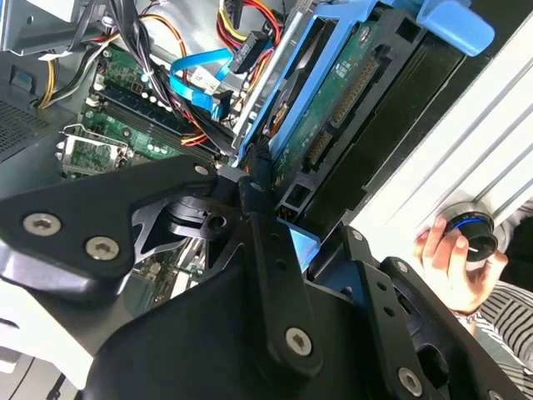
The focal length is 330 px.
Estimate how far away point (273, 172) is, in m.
0.14
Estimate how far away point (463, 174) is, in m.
0.41
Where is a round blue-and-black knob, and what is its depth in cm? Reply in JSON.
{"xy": [471, 233], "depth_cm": 40.5}
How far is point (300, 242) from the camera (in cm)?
12.1
